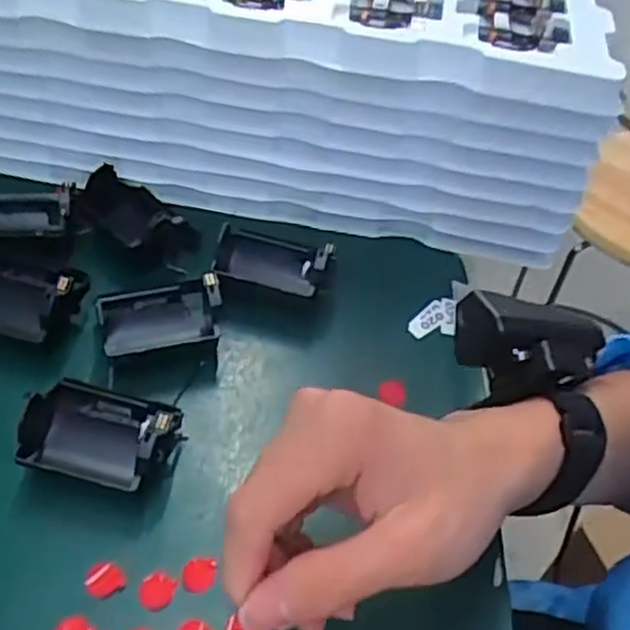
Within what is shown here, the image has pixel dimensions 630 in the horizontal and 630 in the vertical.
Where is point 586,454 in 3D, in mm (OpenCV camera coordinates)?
(117, 60, 331)

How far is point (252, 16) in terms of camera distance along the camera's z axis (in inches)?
16.82

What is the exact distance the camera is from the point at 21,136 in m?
0.504

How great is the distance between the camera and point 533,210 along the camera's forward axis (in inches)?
19.12

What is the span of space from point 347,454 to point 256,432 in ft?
0.522

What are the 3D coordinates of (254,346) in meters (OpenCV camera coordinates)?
(-0.037, 0.019, 0.456)

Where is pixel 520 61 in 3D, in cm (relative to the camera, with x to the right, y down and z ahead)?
(11.5, -14.2, 42.0)

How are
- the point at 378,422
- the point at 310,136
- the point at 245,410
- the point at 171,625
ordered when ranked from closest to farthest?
the point at 378,422
the point at 171,625
the point at 245,410
the point at 310,136

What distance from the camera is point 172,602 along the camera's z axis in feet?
1.148

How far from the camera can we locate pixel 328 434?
25.8 cm

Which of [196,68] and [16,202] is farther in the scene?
[16,202]

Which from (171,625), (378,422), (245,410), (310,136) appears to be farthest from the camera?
(310,136)

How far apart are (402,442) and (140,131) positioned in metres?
0.309

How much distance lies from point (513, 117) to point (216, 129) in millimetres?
183

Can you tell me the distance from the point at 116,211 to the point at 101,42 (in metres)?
0.106

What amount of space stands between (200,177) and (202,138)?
3.2 centimetres

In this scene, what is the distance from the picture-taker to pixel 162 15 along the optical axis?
0.427 m

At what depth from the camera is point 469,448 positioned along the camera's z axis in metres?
0.300

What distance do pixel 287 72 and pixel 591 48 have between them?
17.5cm

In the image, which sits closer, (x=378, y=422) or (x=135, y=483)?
(x=378, y=422)

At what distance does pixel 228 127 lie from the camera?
474mm

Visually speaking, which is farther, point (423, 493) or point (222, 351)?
point (222, 351)

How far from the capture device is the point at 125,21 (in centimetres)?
43.0
